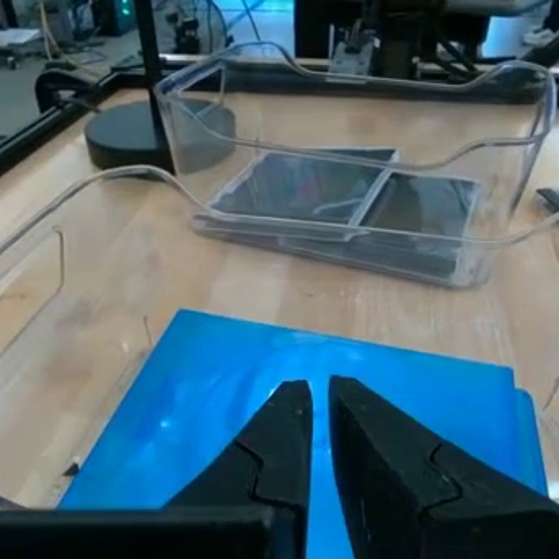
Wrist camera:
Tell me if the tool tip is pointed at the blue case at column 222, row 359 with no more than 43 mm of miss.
no
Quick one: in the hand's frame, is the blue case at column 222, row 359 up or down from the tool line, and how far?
It's 6.3 cm down.
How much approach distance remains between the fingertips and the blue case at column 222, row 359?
That'd be 14.0 cm.
